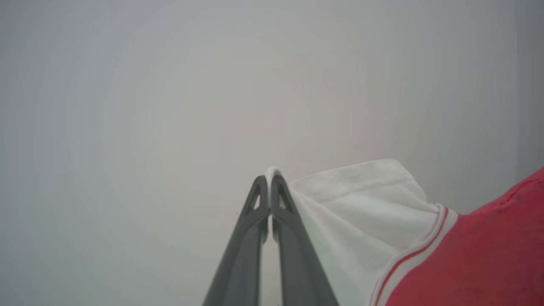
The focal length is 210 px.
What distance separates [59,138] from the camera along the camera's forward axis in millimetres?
360

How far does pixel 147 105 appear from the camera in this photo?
1.243 ft

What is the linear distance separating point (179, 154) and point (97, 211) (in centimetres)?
17.7

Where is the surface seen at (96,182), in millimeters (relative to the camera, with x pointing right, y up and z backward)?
(-315, -66, -367)

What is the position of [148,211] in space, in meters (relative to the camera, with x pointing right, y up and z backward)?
(-0.229, -0.121, -0.386)

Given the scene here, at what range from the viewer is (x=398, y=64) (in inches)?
16.77

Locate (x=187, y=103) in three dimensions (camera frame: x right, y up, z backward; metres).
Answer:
(-0.153, 0.079, -0.384)

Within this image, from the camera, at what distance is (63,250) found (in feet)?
1.209

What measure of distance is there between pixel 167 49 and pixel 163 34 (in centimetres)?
2.7

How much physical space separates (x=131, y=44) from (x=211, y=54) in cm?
14.3

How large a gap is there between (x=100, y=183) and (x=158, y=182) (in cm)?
9.8

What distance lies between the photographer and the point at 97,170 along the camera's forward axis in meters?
0.367

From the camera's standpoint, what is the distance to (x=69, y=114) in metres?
0.361

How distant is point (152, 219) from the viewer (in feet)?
1.270

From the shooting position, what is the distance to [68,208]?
364mm

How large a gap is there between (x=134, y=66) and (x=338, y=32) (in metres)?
0.391

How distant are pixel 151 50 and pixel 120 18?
7.9 cm

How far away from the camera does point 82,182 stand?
36.5cm
